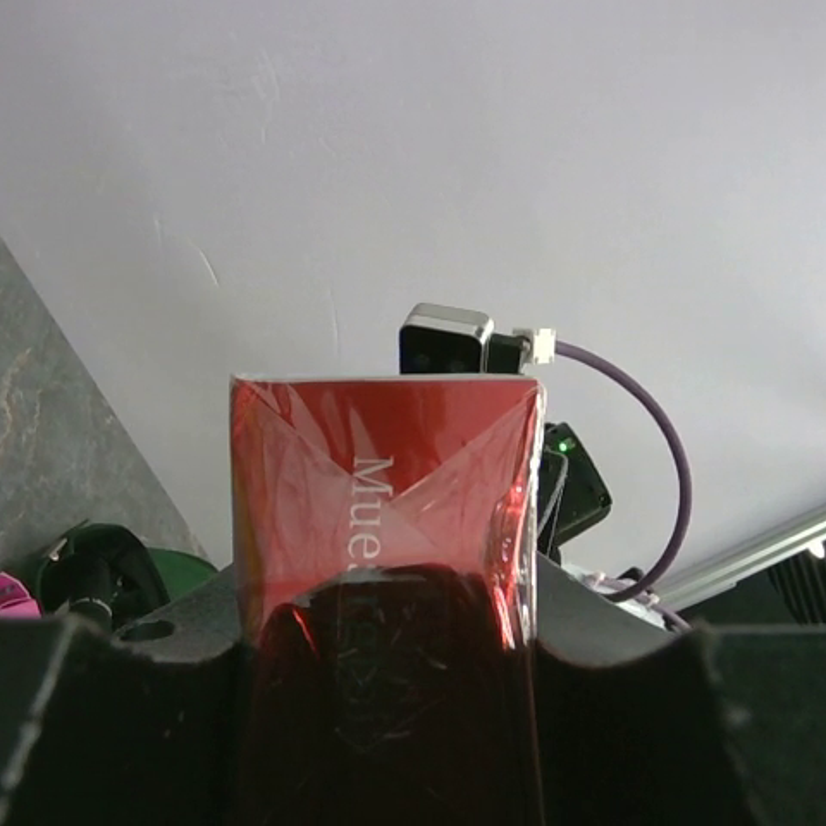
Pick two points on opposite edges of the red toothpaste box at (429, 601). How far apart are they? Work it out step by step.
True size ≈ 3.4 cm
Endpoints: (240, 601), (532, 601)
Size in the image = 532 − 240 = 292 px
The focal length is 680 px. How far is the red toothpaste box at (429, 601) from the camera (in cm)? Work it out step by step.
Depth = focal length × true size / size in the image = 680 × 3.4 / 292 = 7.9 cm
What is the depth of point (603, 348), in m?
0.830
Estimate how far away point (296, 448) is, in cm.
8.0
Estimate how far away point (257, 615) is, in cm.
7.7
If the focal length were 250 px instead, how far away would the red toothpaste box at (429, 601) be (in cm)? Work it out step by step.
Depth = focal length × true size / size in the image = 250 × 3.4 / 292 = 2.9 cm
